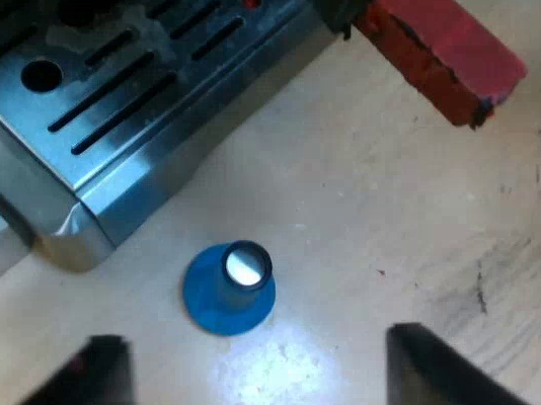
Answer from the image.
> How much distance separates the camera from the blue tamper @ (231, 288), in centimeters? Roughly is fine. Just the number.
28
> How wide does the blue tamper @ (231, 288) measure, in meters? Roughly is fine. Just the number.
0.05
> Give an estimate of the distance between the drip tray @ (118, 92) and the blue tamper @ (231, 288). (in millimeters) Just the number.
113
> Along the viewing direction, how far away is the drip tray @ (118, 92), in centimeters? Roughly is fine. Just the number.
30
